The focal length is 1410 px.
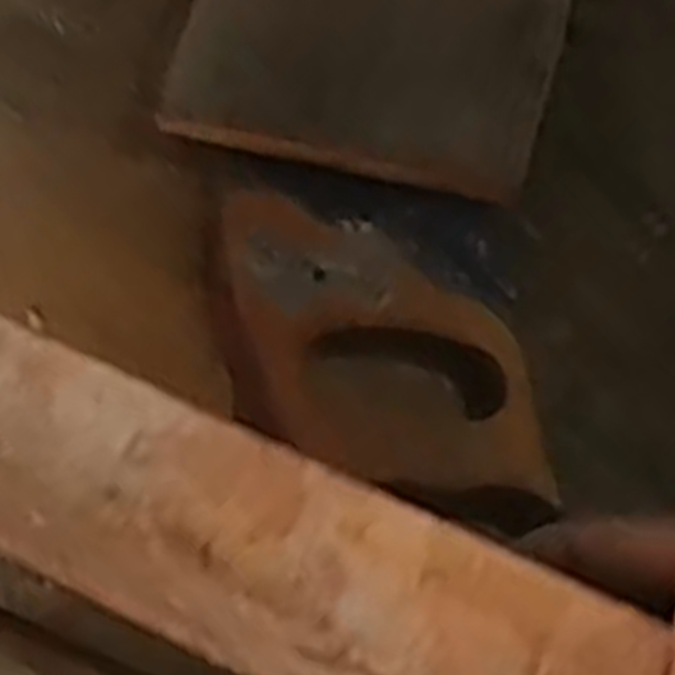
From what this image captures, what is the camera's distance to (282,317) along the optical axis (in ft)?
2.101

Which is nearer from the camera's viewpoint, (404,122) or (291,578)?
(291,578)

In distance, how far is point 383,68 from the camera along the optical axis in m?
0.660

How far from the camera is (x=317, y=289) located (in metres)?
0.646

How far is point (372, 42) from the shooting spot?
2.183 ft

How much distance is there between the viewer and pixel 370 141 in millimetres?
652

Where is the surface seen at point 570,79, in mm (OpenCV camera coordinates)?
(113, -125, 677)

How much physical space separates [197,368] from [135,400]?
32.8 centimetres

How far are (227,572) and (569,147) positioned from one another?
0.408 m

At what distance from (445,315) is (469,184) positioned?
0.215 feet

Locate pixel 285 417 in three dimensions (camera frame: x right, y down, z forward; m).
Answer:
(-0.023, 0.035, 0.624)

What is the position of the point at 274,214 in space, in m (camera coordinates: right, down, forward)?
(-0.029, -0.058, 0.663)

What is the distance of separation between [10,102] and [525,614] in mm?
494

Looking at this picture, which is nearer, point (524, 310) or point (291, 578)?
point (291, 578)

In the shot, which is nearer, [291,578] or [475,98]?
[291,578]

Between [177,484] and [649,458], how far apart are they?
36.1 centimetres

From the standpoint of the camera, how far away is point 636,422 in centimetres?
64.2

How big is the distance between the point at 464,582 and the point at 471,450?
1.055 feet

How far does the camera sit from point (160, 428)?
32.9cm

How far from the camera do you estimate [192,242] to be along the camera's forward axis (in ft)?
2.229

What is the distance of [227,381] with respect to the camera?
2.170 feet
